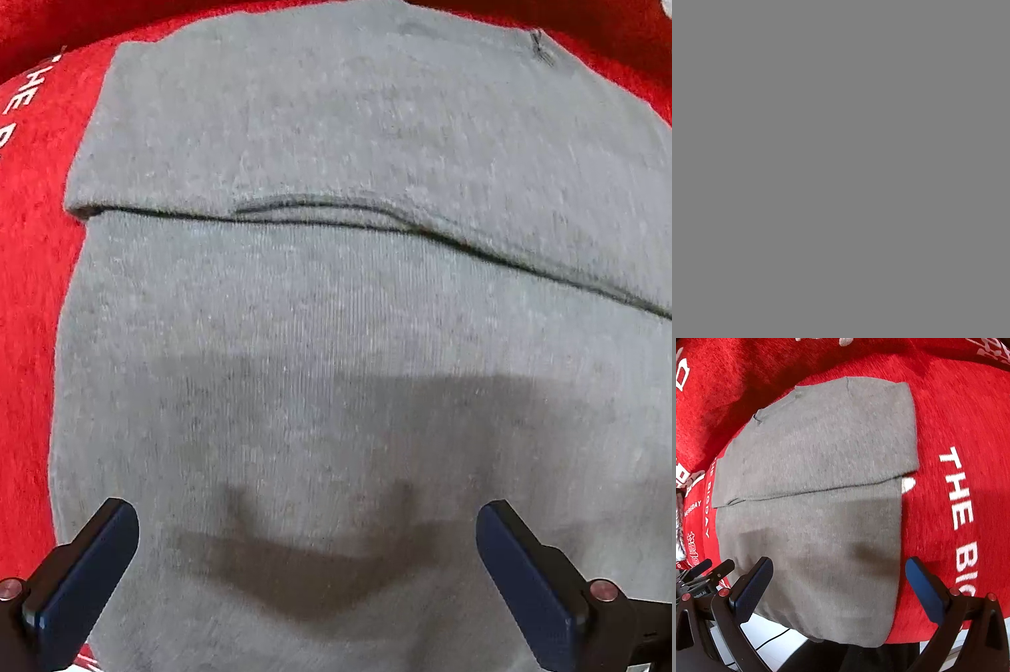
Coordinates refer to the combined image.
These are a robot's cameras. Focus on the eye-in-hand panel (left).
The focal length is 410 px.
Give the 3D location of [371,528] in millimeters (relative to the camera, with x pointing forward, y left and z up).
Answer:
(162, -16, -81)

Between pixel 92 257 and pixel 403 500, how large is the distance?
0.640ft

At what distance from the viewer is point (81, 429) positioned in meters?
0.166

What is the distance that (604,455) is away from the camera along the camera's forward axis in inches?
6.63

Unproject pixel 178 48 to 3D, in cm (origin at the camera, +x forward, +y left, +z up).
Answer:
(23.8, 11.0, 22.1)

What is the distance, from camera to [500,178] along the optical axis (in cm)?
19.6

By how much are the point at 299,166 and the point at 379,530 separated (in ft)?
0.576

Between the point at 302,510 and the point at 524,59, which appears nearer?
the point at 302,510

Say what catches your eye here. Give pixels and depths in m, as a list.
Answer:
- grey knit garment (370, 343): 0.181 m

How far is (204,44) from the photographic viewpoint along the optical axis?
0.238 m

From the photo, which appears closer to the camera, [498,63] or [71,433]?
[71,433]

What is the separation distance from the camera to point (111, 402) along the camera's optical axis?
17.0 cm

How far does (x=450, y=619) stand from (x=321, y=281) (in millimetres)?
170

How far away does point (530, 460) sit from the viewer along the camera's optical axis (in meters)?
0.168

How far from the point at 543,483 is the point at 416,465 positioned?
6.3cm

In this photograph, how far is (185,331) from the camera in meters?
0.181

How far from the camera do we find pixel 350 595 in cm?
15.6
